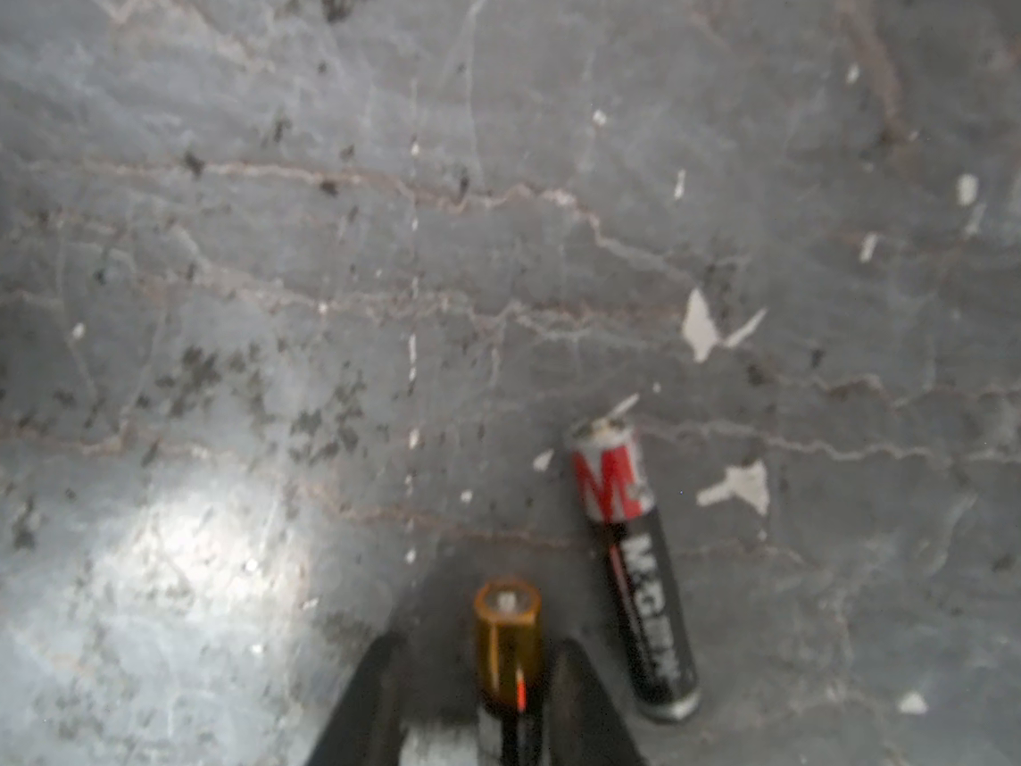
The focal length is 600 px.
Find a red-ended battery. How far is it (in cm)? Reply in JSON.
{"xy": [617, 495], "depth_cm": 8.3}
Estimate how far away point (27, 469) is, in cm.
9.2
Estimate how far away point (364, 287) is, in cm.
8.8
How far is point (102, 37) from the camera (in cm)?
8.4
